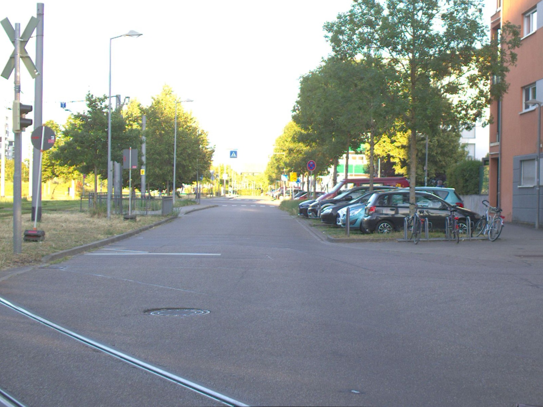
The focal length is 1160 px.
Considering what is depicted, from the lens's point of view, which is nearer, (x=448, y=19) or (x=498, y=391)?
(x=498, y=391)

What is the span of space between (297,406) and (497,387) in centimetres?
196

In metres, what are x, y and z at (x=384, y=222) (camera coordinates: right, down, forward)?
(3.59, 0.59, 36.89)

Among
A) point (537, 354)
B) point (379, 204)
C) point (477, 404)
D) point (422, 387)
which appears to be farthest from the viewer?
point (379, 204)

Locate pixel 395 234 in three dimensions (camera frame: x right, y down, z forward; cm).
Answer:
(367, 91, 3443)

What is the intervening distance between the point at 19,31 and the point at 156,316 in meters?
11.5

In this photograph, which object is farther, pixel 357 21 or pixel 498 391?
pixel 357 21

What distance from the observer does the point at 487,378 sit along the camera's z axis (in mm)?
9633

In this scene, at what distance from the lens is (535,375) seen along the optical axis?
9.98 metres

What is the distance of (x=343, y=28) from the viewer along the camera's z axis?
34539mm

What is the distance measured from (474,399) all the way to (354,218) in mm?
30814

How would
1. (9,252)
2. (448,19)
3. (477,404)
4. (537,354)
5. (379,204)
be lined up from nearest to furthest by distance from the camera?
(477,404) < (537,354) < (9,252) < (448,19) < (379,204)

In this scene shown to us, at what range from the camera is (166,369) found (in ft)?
31.7

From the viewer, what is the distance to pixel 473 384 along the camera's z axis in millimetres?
9285

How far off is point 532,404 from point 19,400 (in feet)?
12.2

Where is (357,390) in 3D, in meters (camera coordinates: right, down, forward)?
(0.65, 1.41, 8.87)

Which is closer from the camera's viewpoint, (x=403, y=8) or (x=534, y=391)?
(x=534, y=391)

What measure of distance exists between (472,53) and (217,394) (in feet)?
84.4

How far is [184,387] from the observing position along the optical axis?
8865mm

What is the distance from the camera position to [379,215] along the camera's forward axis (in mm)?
36893

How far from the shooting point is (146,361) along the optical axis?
10104mm

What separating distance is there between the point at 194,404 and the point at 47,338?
347 cm

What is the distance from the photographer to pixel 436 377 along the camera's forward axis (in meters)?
9.69
